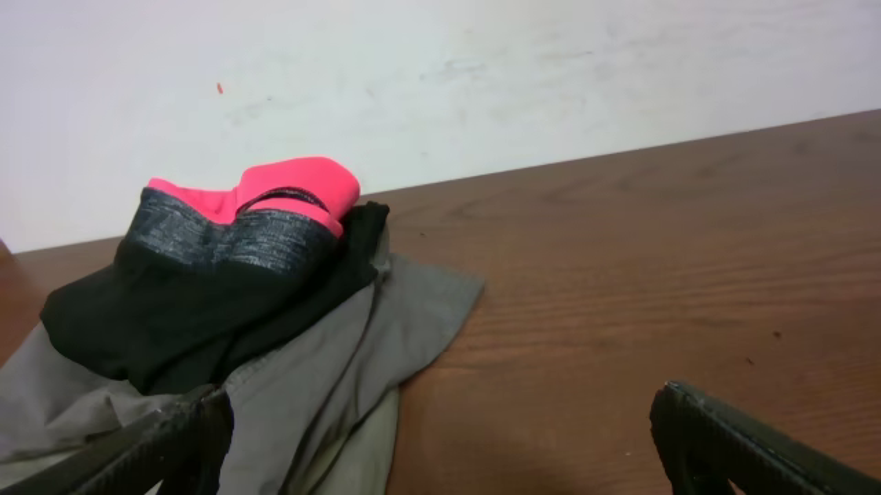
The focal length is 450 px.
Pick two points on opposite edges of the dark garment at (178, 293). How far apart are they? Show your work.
Physical span ≈ 16.1 cm
Opposite edges: (65, 286), (337, 304)
Span in the image = √((337 − 65)² + (304 − 286)²) = 273 px
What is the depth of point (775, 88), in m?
0.62
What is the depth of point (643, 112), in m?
0.61
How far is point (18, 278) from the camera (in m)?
0.55
